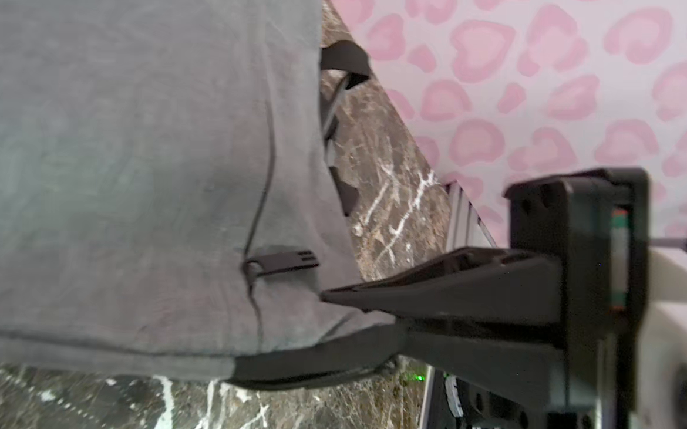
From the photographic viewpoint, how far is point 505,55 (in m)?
0.538

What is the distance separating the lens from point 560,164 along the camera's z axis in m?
0.600

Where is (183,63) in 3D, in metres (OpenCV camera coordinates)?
(-0.079, -0.069, 0.189)

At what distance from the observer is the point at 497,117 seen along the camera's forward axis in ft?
1.908

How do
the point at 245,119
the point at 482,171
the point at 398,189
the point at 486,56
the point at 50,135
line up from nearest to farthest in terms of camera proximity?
the point at 50,135 < the point at 245,119 < the point at 398,189 < the point at 486,56 < the point at 482,171

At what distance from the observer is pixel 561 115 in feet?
1.850

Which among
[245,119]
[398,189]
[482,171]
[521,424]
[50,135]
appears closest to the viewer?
[50,135]

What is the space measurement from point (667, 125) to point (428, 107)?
27.9cm

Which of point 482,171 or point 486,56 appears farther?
point 482,171

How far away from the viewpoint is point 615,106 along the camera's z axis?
0.545 meters

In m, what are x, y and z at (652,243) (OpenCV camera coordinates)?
(0.097, 0.009, 0.139)

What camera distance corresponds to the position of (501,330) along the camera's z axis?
144mm

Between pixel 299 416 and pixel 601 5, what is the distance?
517 mm

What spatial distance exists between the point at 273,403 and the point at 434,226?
0.333 metres

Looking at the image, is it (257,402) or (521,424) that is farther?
(257,402)

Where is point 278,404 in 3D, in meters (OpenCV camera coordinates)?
(-0.042, 0.111, 0.235)

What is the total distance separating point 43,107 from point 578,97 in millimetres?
584

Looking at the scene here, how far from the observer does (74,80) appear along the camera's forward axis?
138 mm

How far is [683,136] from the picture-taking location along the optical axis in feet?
1.792

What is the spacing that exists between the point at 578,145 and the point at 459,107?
0.529ft

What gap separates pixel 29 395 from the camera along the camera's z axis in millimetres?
136

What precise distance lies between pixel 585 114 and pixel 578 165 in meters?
0.071
